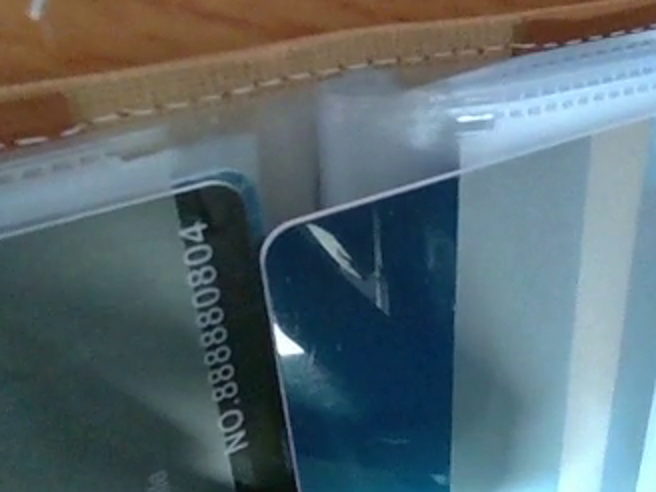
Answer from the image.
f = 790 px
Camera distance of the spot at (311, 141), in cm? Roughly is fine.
7cm.
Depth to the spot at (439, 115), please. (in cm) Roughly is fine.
7cm.
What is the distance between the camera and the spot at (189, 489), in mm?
80mm.
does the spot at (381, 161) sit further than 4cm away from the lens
Yes.
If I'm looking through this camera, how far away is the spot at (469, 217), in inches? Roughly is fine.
3in.
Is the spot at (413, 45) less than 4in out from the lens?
Yes.
